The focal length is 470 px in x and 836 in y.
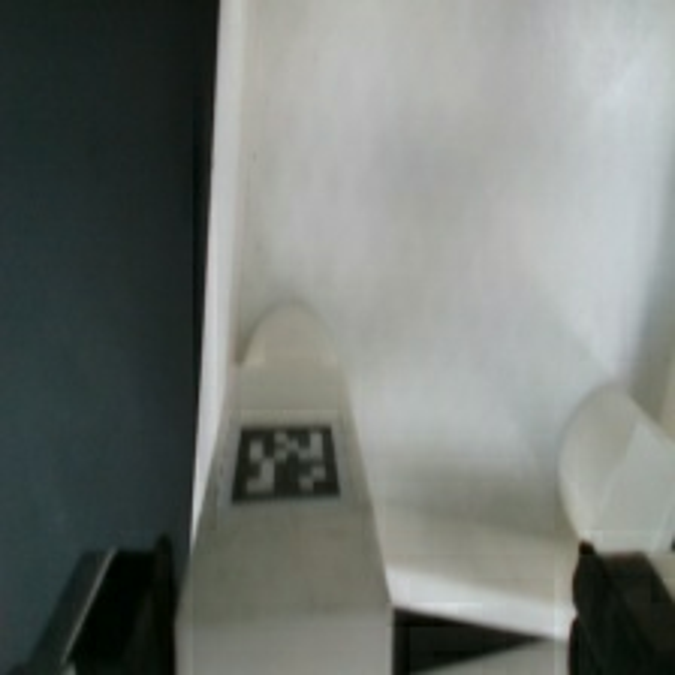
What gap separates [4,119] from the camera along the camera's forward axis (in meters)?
0.14

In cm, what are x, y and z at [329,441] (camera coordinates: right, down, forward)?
(-0.3, 1.3, 10.1)

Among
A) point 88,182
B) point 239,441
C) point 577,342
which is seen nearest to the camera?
point 239,441

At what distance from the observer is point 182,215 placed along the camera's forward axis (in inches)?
6.00

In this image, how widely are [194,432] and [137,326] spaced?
1.08 inches

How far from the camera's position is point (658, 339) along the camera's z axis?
172 millimetres

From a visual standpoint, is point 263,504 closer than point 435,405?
Yes

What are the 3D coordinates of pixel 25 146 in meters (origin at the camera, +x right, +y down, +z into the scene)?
(-0.097, -0.032, 0.145)

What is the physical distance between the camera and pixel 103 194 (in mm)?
150

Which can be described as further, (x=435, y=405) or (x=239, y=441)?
(x=435, y=405)

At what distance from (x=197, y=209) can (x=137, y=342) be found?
0.03m

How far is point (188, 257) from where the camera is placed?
0.15m

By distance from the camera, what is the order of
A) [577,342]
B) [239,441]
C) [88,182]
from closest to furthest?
1. [239,441]
2. [88,182]
3. [577,342]

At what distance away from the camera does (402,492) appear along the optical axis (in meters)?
0.17

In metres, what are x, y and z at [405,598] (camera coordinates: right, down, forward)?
(0.020, 0.047, 0.150)

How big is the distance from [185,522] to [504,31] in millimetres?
142

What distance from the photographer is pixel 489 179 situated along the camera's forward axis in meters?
0.16

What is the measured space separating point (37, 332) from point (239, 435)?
94 mm

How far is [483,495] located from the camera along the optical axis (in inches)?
6.89

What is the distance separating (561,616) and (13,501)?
0.18 m

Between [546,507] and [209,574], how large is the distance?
0.14 meters

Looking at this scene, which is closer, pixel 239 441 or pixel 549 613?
pixel 239 441

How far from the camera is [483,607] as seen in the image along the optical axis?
151mm
